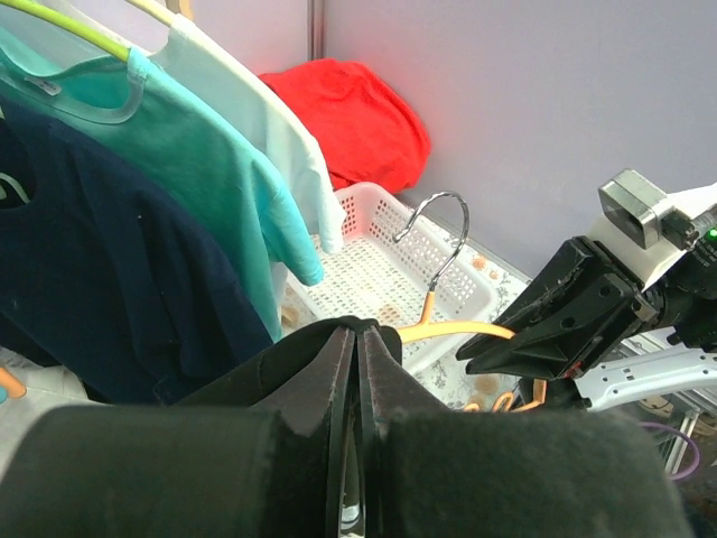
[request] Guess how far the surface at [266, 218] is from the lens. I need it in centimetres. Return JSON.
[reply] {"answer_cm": 42.4}
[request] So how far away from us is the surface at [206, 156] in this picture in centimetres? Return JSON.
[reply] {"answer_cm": 37.8}
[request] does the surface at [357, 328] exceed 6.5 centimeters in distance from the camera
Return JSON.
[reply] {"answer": true}
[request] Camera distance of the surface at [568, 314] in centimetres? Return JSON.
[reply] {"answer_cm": 31.0}
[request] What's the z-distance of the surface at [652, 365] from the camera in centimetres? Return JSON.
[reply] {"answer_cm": 56.5}
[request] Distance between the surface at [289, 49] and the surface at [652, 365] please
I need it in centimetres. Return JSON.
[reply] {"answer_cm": 90.3}
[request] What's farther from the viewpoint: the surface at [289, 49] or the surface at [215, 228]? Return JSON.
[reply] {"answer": "surface at [289, 49]"}
